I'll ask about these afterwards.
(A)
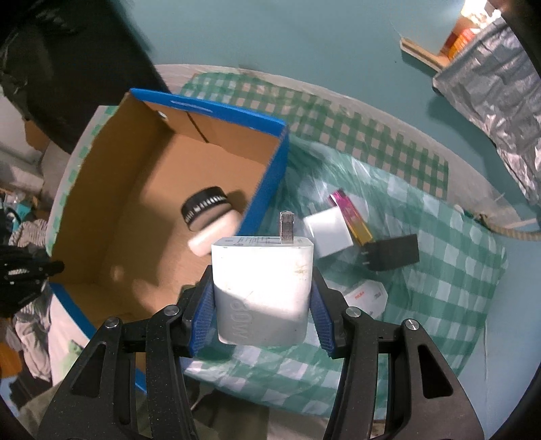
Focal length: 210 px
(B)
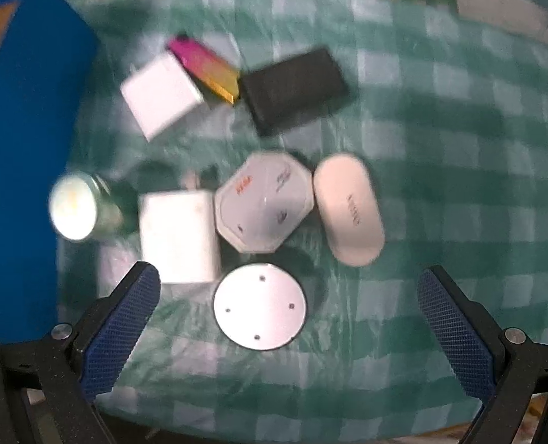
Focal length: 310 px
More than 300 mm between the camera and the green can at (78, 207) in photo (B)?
No

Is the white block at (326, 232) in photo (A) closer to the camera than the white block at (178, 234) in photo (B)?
No

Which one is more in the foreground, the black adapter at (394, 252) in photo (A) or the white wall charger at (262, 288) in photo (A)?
The white wall charger

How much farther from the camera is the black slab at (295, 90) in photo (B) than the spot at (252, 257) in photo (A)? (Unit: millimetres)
74 mm

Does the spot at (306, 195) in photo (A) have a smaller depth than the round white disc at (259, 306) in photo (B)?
No

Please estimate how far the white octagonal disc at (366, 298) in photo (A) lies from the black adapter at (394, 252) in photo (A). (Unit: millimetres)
About 64 mm

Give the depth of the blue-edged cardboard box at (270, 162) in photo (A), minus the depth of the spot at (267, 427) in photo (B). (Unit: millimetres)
-51 mm

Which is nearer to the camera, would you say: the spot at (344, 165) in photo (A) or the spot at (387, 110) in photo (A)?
The spot at (344, 165) in photo (A)

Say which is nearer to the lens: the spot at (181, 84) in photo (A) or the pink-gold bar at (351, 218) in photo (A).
The pink-gold bar at (351, 218) in photo (A)

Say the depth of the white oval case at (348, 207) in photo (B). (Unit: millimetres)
About 189 mm

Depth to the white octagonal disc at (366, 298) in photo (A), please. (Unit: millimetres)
About 217 mm

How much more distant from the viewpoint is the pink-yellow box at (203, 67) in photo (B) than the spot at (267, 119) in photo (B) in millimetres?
About 30 mm

